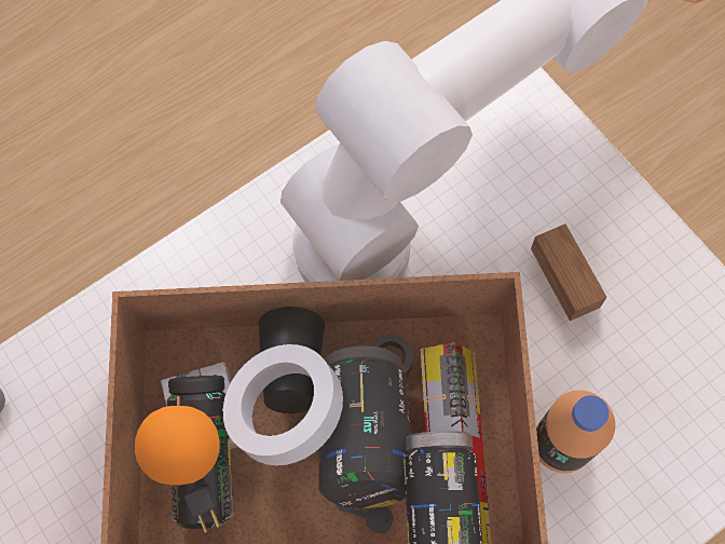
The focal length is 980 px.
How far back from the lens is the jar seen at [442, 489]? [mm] 864 mm.
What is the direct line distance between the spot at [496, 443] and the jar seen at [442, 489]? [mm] 171 mm.
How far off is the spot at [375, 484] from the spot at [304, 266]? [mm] 264 mm.
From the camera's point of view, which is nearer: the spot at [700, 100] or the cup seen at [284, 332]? The cup seen at [284, 332].
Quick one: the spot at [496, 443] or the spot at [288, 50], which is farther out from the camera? The spot at [288, 50].
